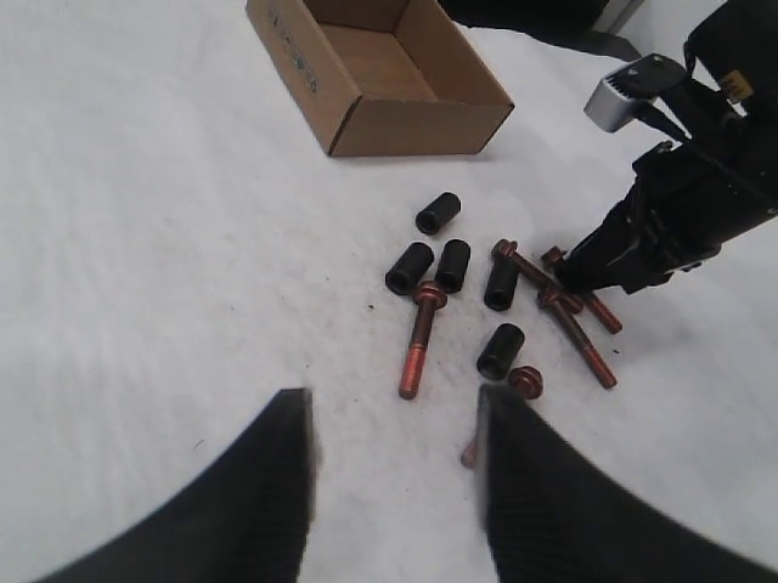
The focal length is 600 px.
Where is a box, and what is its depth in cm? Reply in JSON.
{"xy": [419, 128], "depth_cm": 41.0}
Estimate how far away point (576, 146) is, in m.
0.554
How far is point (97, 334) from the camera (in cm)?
24.8
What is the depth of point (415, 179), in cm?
41.3
